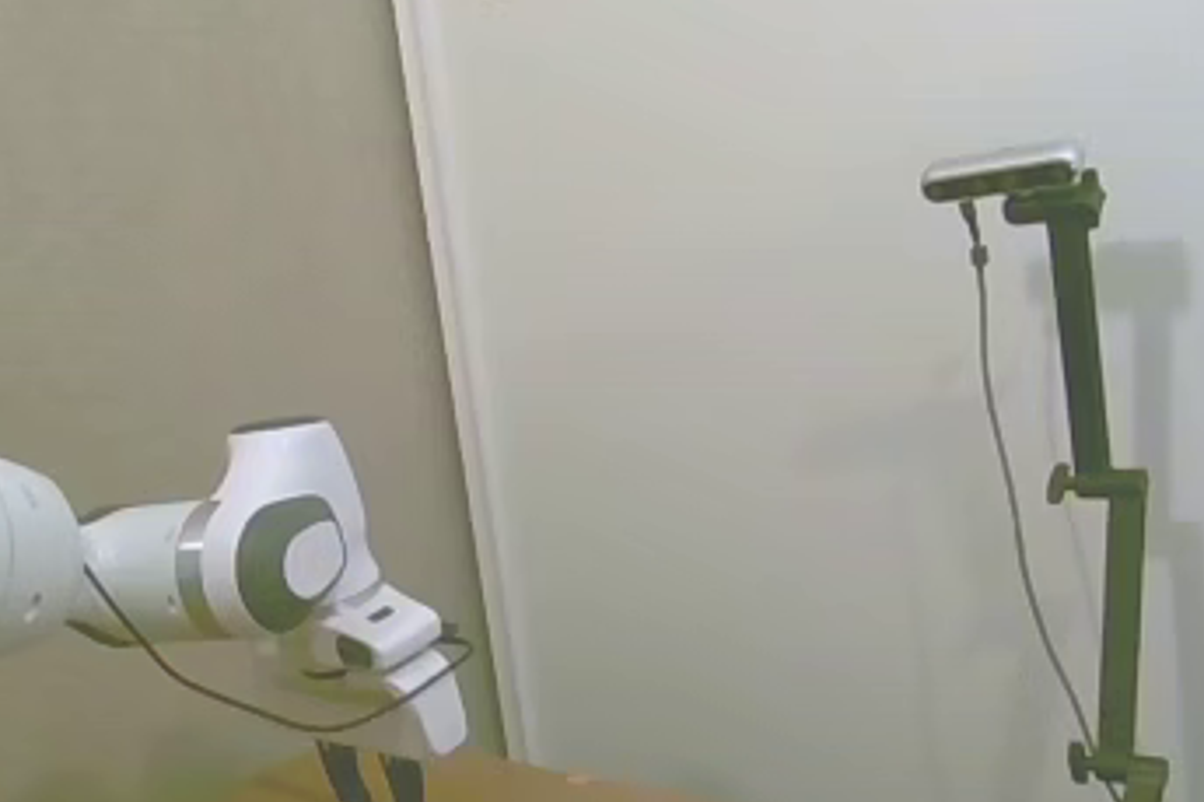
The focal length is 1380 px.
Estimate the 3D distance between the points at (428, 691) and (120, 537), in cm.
23.4
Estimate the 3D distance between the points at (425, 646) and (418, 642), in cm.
0.8
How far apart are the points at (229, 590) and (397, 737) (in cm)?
19.2
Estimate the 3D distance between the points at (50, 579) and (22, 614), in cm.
2.2
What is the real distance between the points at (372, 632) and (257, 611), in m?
0.112
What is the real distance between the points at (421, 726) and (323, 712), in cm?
11.3
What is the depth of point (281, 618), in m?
0.890
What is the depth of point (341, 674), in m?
1.008
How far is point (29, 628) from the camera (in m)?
0.681
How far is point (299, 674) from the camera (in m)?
1.055
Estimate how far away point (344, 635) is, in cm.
97.2
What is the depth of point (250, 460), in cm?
92.9
